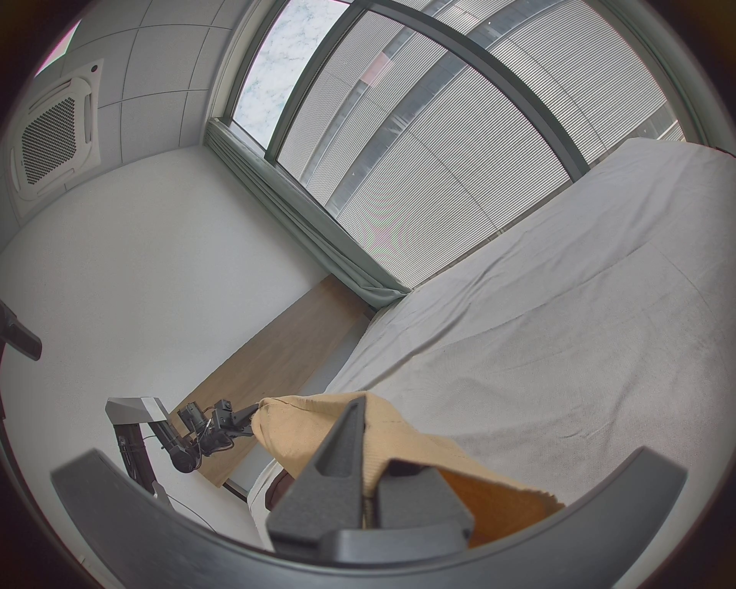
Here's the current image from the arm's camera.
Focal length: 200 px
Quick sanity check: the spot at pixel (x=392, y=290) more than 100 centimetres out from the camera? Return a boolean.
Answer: True
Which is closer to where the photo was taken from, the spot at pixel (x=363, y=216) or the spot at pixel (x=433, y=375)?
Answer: The spot at pixel (x=433, y=375)
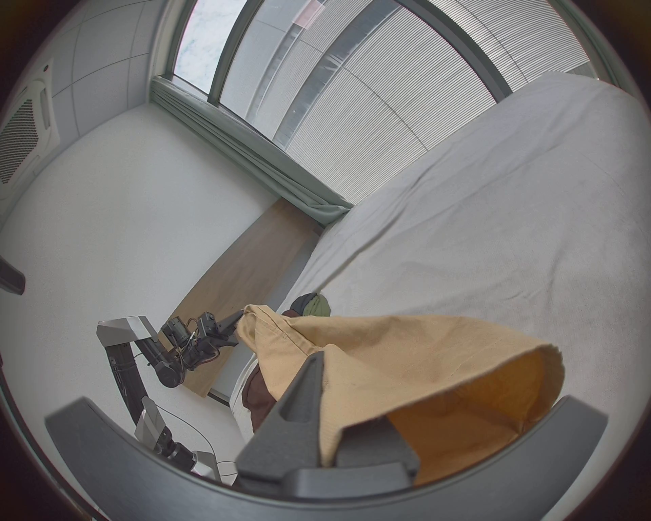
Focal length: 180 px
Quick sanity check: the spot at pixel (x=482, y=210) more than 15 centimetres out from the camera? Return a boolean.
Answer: True
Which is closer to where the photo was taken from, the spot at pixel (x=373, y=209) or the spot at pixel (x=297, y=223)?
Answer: The spot at pixel (x=373, y=209)
